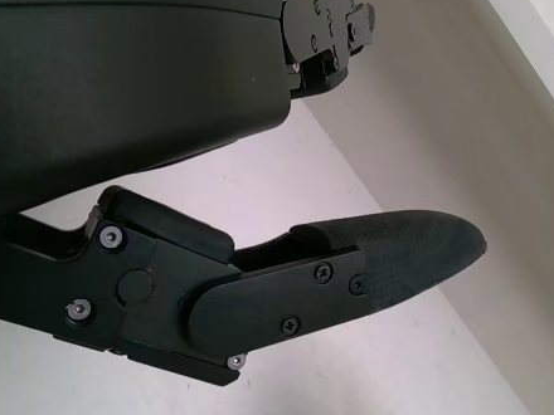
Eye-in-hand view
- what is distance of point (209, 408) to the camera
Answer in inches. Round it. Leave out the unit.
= 8
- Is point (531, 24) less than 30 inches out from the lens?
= yes
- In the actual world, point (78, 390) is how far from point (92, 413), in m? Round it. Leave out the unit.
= 0.01
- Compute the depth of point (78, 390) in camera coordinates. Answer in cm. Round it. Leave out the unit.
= 16
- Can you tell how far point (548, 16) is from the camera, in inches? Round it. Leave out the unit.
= 16
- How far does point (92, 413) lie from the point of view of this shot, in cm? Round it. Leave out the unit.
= 16
